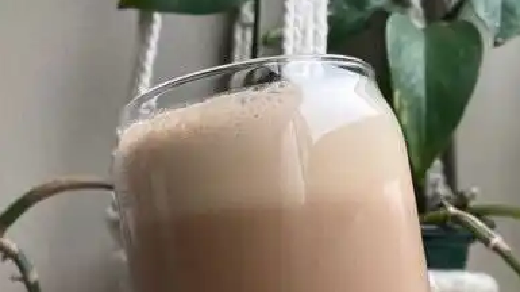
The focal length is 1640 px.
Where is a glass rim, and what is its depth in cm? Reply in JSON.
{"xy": [241, 68], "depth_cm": 36.9}
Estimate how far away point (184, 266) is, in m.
0.367
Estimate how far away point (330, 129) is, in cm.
36.2
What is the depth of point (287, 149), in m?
0.358
